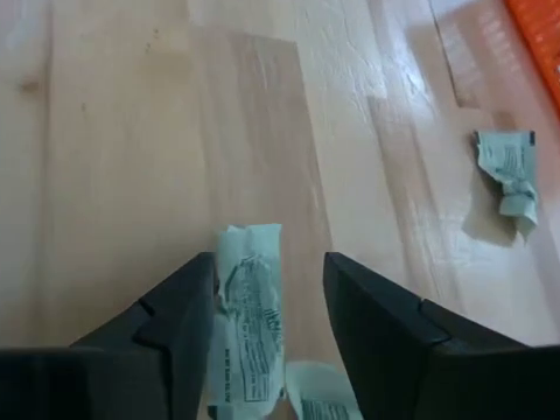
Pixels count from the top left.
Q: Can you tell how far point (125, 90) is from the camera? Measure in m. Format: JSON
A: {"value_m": 0.113}
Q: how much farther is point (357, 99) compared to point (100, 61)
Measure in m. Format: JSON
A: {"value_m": 0.048}
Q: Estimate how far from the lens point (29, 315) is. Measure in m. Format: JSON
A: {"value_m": 0.087}
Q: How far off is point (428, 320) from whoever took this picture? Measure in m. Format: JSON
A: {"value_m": 0.072}
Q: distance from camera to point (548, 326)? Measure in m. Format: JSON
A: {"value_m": 0.176}
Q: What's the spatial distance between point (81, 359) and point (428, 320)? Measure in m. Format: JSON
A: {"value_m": 0.060}
